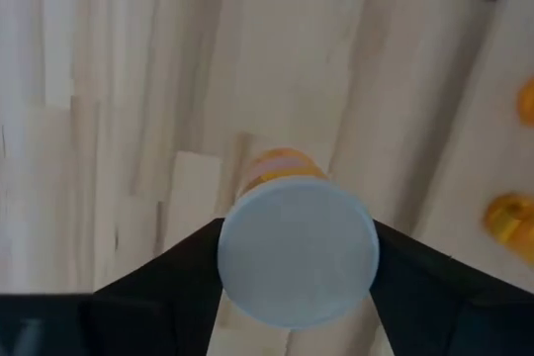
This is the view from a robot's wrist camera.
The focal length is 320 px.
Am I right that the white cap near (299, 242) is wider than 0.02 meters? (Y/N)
Y

